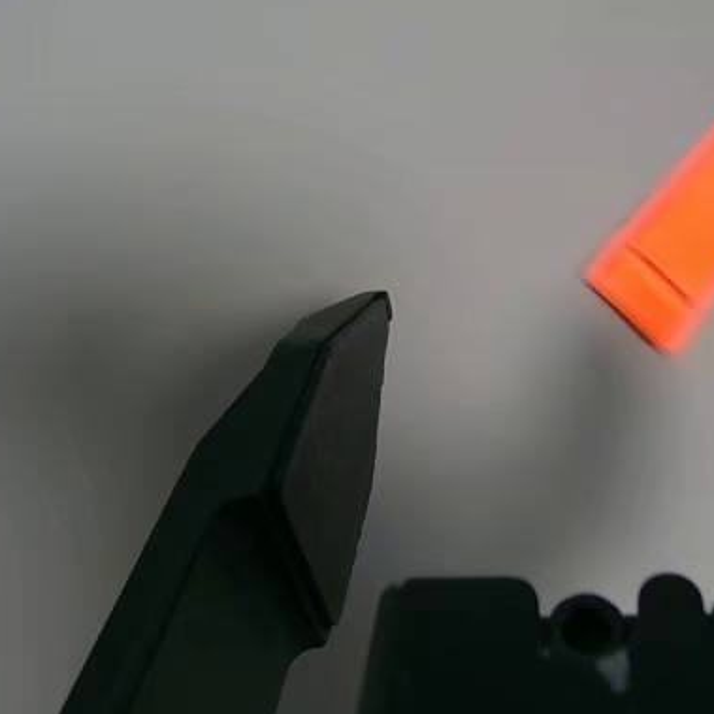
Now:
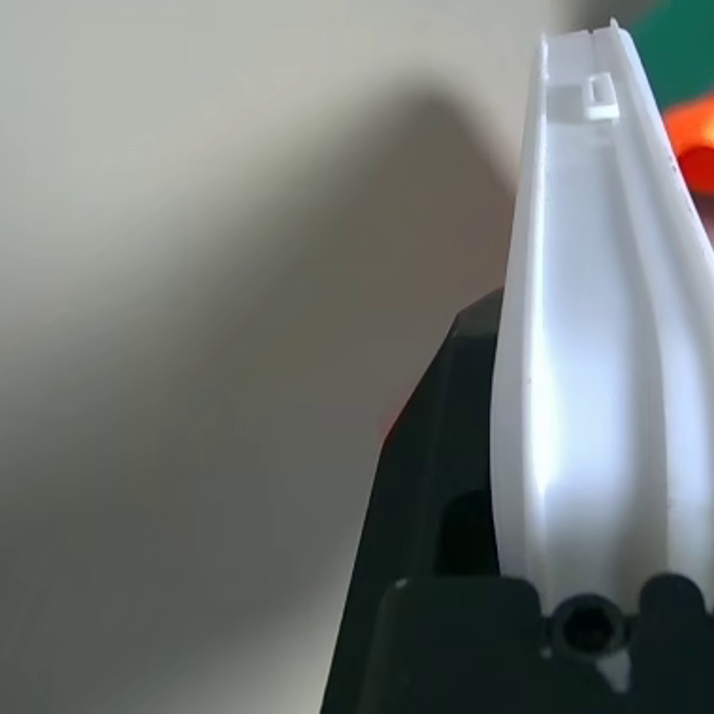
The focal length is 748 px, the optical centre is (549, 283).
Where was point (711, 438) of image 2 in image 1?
moved
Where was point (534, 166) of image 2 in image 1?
moved
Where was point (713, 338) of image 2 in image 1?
moved
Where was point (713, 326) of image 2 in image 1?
moved
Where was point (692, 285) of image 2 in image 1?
moved
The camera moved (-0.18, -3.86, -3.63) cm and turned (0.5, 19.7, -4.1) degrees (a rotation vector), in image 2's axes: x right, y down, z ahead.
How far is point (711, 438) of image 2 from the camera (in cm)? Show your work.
In image 1: it moved, so can't triangulate
Estimated depth ~ 7.7 cm
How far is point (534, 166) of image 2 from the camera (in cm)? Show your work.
In image 1: it moved, so can't triangulate
Estimated depth ~ 11.2 cm
